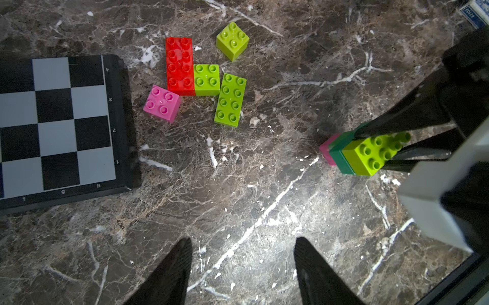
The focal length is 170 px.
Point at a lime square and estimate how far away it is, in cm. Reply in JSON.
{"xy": [206, 79], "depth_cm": 21.4}
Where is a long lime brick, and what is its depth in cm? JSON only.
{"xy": [229, 99], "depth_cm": 22.7}
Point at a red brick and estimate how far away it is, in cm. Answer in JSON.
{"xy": [180, 66], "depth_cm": 20.9}
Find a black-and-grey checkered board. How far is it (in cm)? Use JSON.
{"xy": [57, 123], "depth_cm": 17.4}
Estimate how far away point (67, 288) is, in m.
0.19
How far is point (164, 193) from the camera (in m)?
0.21
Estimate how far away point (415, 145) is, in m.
0.17
